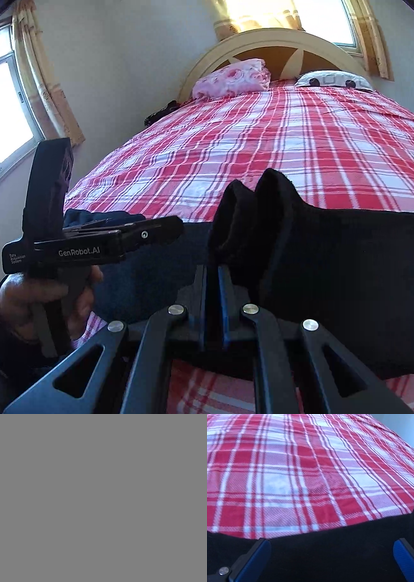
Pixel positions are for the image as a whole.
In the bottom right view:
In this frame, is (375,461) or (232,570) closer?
(232,570)

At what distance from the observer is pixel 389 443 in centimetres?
56.1

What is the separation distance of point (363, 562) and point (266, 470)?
199mm

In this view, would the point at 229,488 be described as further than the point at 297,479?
No

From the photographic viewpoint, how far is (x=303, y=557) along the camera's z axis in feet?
0.45

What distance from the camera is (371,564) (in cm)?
14.1

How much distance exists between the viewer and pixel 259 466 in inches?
9.34

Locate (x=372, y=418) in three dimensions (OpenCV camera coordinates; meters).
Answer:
(0.470, -0.626, 0.963)

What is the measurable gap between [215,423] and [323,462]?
0.32 metres

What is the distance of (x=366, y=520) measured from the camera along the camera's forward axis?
7.78 inches

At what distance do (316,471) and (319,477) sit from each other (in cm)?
1.6

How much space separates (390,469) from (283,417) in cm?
36.2

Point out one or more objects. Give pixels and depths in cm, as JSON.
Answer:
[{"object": "bed", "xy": [287, 453], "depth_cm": 28.4}]

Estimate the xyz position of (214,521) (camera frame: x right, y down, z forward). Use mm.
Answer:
(-118, 28, 151)

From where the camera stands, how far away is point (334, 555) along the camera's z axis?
145mm

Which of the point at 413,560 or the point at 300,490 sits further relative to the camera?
the point at 300,490

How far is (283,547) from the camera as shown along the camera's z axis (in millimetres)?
144

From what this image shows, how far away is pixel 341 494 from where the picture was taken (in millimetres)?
231
